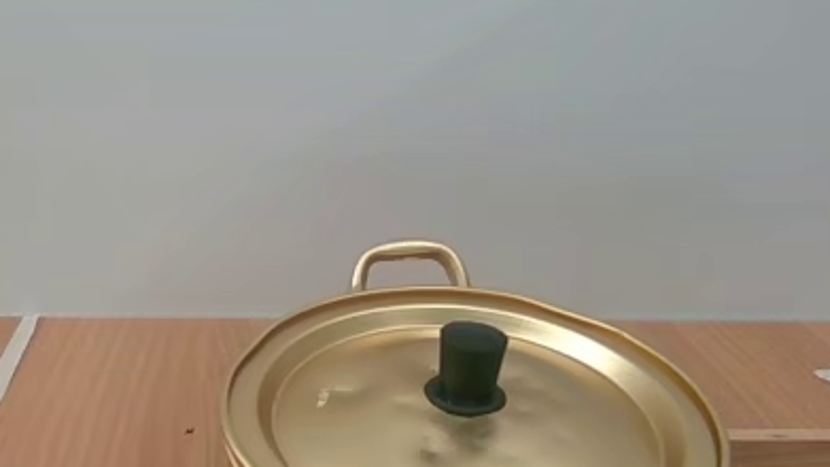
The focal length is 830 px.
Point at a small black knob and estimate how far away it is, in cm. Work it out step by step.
Pixel: (465, 366)
Endpoints: (462, 417), (469, 321)
Apparent span = √((469 − 462)² + (417 − 321)²) = 96 px
Real span ≈ 3.2 cm
Distance = focal length × real span / apparent span = 830 × 3.2 / 96 = 27.7 cm
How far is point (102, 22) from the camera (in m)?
0.412
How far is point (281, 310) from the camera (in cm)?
49.5
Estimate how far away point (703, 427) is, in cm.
27.6
